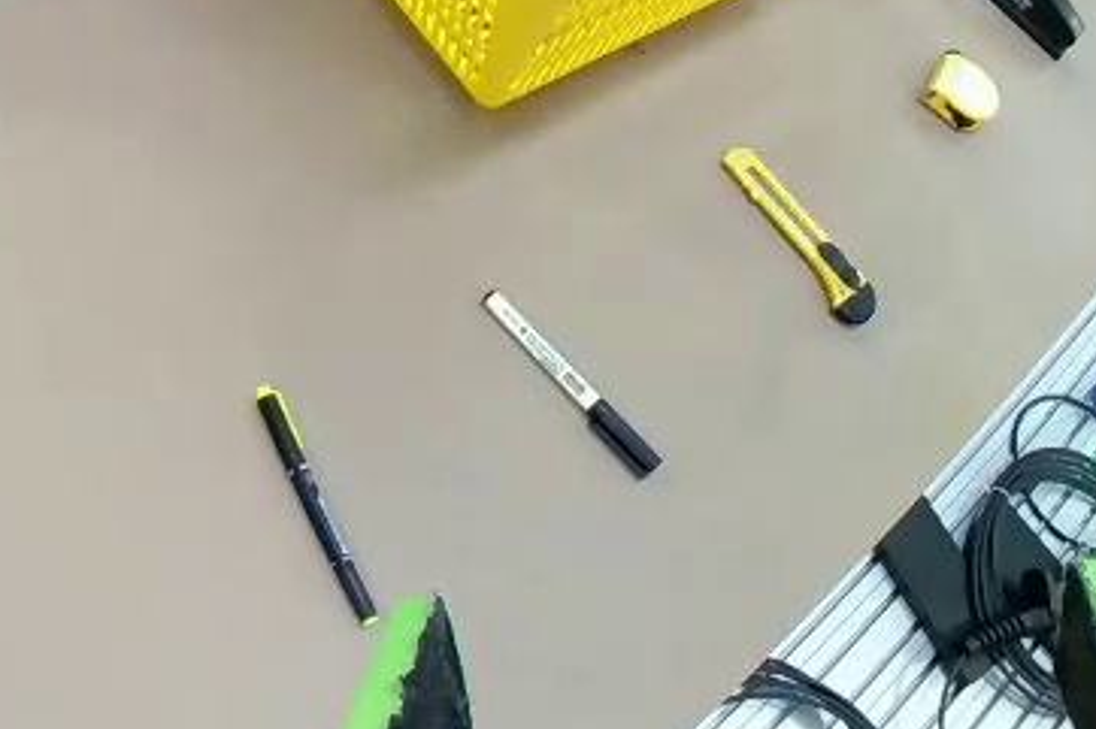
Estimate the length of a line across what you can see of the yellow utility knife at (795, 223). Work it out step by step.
True size ≈ 14.1 cm
Edge pixels: (742, 150), (865, 318)
Apparent size = √((865 - 742)² + (318 - 150)²) = 208 px
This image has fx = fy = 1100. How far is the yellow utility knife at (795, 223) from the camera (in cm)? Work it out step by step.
Depth = focal length · true size / apparent size = 1100 · 14.1 / 208 = 74.6 cm
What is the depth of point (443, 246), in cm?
62.8
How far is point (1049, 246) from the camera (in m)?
0.83
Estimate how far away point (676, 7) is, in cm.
74.3
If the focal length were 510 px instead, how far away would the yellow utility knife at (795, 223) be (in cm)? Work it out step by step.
Depth = focal length · true size / apparent size = 510 · 14.1 / 208 = 34.6 cm
